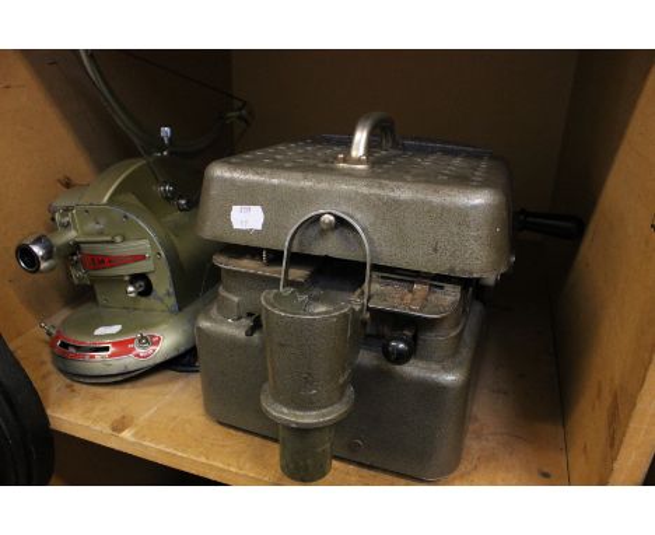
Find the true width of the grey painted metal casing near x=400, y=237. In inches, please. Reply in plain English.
roughly 12.4 inches

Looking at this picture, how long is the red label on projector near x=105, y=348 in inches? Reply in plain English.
It's about 5.0 inches long.

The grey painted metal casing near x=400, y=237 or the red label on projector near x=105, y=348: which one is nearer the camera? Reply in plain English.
the grey painted metal casing

